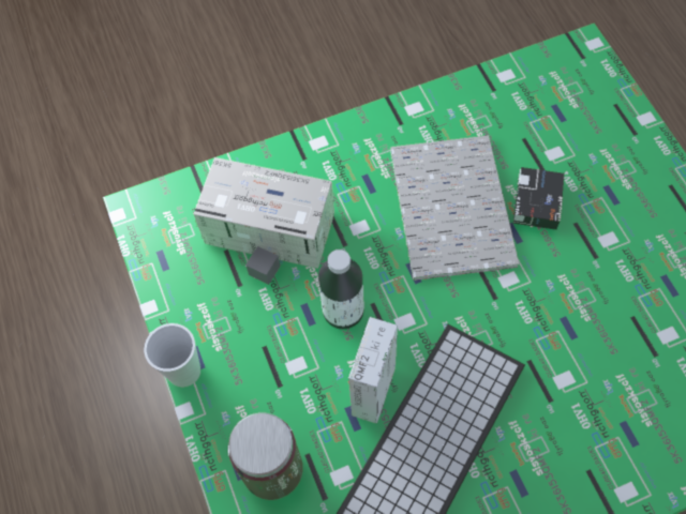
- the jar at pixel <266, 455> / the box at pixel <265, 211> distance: 1.3 feet.
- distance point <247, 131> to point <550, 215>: 3.5 feet.
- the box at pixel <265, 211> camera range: 4.3 feet.
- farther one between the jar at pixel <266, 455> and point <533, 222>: Point <533, 222>.
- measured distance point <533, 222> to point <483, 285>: 0.4 feet.
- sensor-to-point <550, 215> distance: 4.5 feet.
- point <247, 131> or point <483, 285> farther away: Point <247, 131>.
